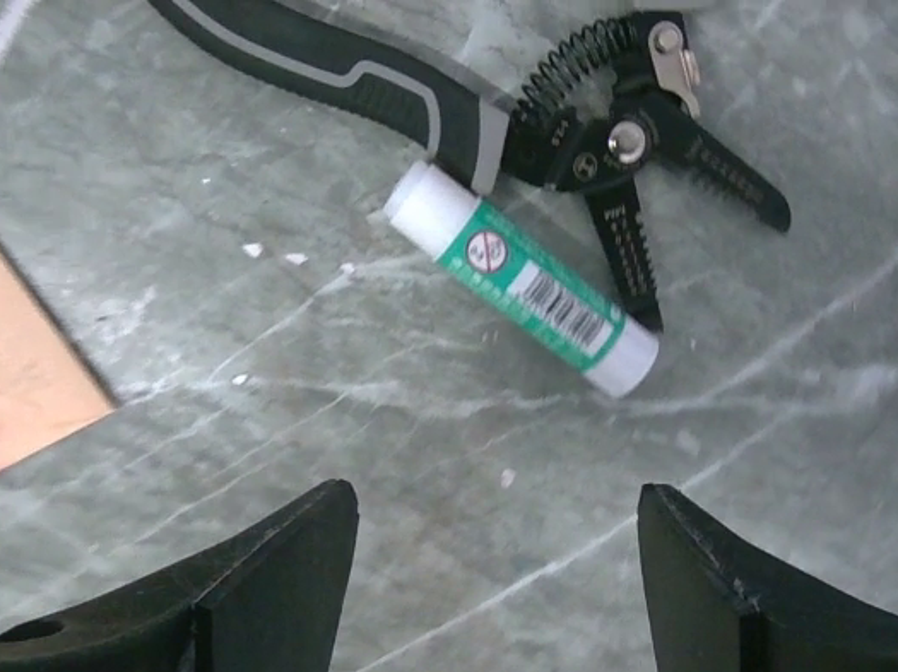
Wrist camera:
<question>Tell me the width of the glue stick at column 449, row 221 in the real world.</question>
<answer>approximately 1.8 cm</answer>
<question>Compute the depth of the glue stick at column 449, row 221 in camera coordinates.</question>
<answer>approximately 17.4 cm</answer>
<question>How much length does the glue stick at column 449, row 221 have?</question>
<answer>approximately 7.7 cm</answer>
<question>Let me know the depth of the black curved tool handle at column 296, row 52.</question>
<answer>approximately 16.6 cm</answer>
